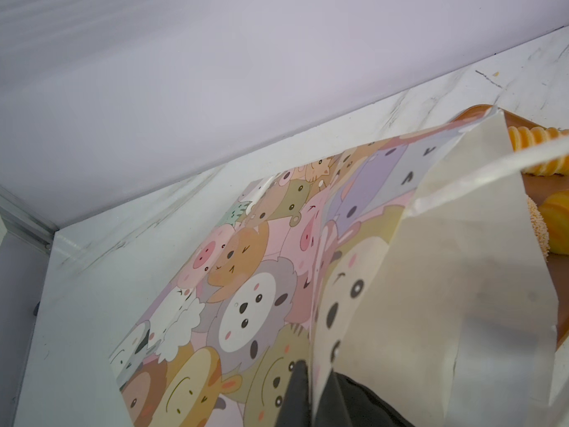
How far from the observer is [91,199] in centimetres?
54.2

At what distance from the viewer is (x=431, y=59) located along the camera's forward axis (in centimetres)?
53.9

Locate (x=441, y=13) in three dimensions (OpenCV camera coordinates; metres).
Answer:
(0.287, -0.340, 0.486)

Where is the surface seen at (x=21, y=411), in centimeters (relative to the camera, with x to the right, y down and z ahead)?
(-30.5, 21.8, 36.0)

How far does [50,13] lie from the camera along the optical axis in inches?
14.45

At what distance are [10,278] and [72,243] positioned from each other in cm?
8.3

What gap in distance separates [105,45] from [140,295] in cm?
31.5

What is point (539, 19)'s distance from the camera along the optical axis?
54.8cm

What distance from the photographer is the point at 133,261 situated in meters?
0.449

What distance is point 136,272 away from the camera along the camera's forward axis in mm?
434

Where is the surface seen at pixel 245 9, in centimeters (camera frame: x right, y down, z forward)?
(-5.3, -27.0, 41.0)

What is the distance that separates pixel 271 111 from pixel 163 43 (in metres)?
0.186

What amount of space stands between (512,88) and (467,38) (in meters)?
0.138

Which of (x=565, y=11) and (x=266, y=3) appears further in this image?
(x=565, y=11)

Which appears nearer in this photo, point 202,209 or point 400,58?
point 202,209

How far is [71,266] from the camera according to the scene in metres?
0.471

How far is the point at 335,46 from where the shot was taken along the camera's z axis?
0.476 meters

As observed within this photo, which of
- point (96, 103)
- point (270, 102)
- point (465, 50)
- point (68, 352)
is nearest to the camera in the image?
point (68, 352)

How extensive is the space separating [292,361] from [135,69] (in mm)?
426

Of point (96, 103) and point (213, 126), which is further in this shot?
point (213, 126)

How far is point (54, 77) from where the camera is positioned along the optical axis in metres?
0.410

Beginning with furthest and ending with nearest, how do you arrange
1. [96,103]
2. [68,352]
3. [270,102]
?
[270,102], [96,103], [68,352]

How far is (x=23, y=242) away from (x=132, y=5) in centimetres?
39.4
